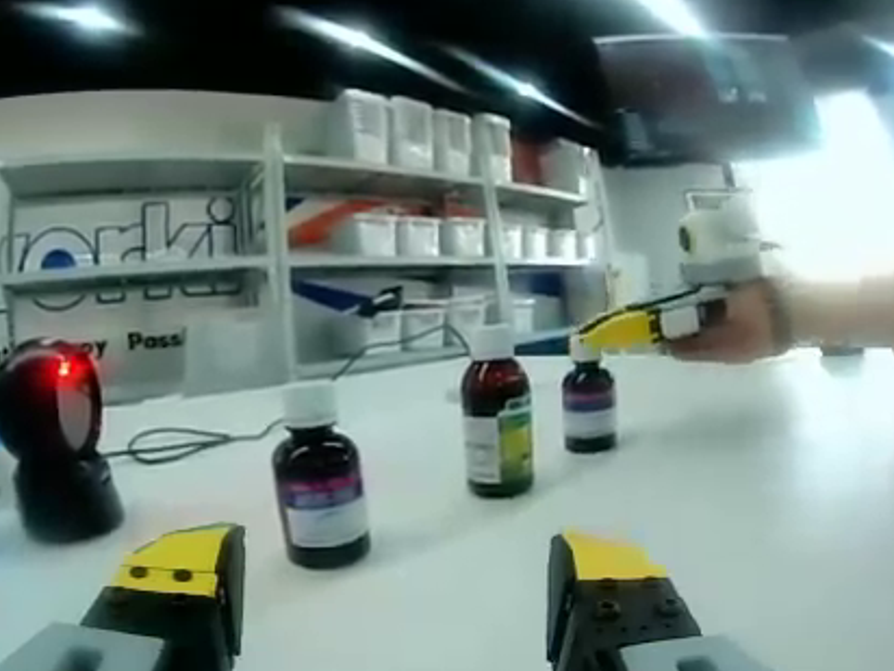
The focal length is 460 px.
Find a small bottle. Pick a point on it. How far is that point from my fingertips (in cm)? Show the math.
Where the fingertips would meet: at (375, 526), depth ≈ 12.4 cm
Small bottle: at (320, 498), depth ≈ 21.7 cm
Forward = object depth − fingertip depth = 21.7 − 12.4 = 9.3 cm
Right of the fingertips ≈ -2.9 cm
Down from the fingertips ≈ 2.3 cm
Distance = √(forward² + right² + down²) = √(9.3² + (-2.9)² + 2.3²) = 10.0 cm
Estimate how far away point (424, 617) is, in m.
0.169
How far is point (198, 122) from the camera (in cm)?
250.5
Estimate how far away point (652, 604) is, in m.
0.068
